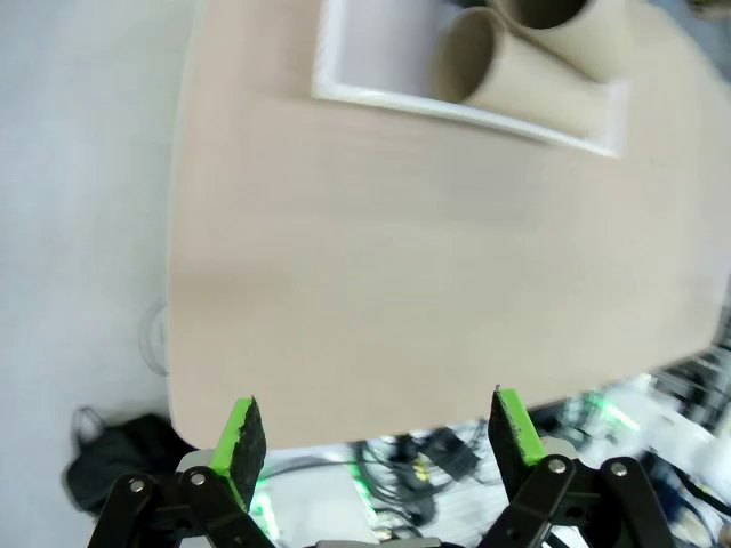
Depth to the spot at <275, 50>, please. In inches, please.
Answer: 10.8 inches
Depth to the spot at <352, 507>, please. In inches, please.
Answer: 18.8 inches
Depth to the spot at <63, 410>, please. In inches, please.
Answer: 27.3 inches
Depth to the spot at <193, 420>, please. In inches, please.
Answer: 12.9 inches
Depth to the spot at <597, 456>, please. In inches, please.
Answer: 34.7 inches
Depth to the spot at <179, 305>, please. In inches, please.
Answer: 11.8 inches
